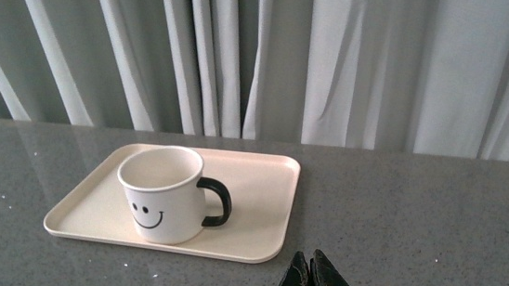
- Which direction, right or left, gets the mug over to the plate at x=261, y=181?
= right
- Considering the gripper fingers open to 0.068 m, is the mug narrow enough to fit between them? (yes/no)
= no
